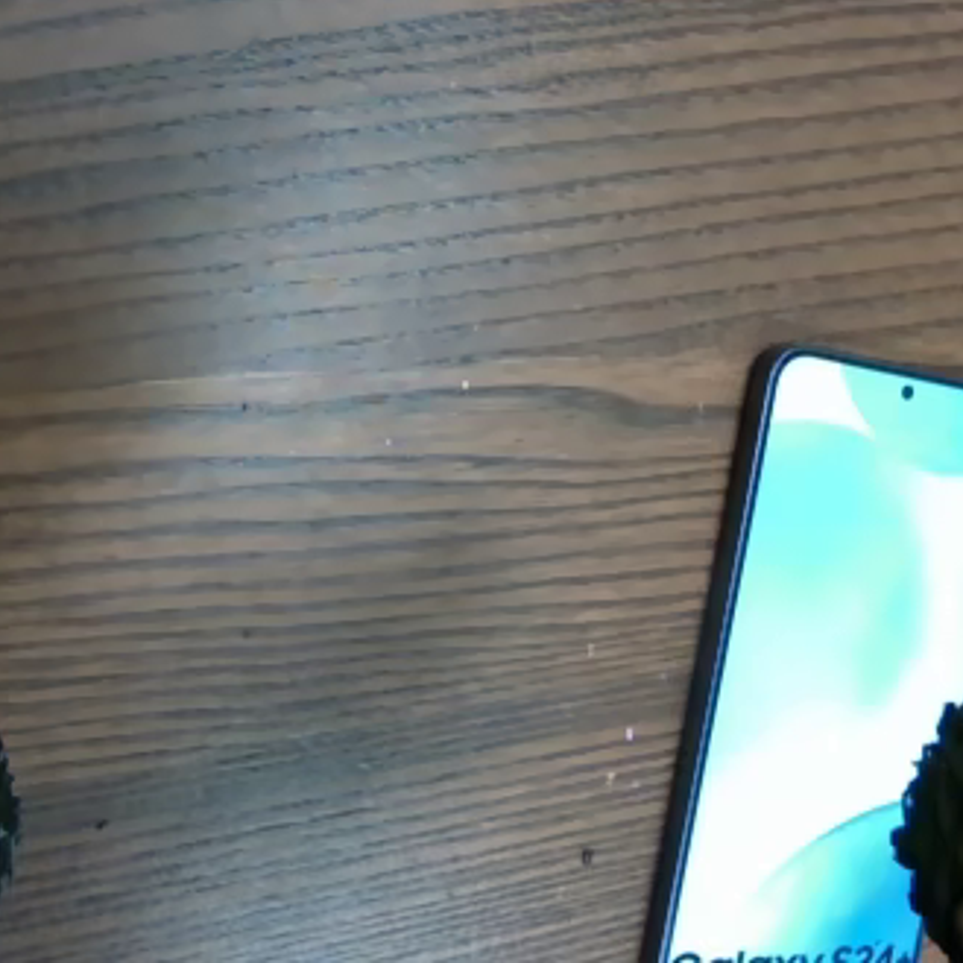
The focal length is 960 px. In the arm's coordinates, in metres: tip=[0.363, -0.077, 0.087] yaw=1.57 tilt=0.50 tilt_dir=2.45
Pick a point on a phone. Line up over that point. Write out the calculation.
Phone: at (876, 446)
Spot straight below the gripper: (311, 574)
Offset right in the image ~ 0.127 m
Offset up in the image ~ 0.023 m
Image right, in the arm's axes = (cos(yaw), sin(yaw)) = (cos(1.57), sin(1.57)) = (0.001, 1.000)
Image up, in the arm's axes = (-sin(yaw), cos(yaw)) = (-1.000, 0.001)
Move = offset right * image right + offset up * image up = 0.127 * (0.001, 1.000) + 0.023 * (-1.000, 0.001) = (-0.023, 0.127) m
New position = tip + move = (0.363, -0.077) + (-0.023, 0.127) = (0.340, 0.050) m
Length of the move = sqrt((-0.023)**2 + 0.127**2) = 0.129 m
Lined up already (within 0.02 m)? 0.129 >= 0.02, so no
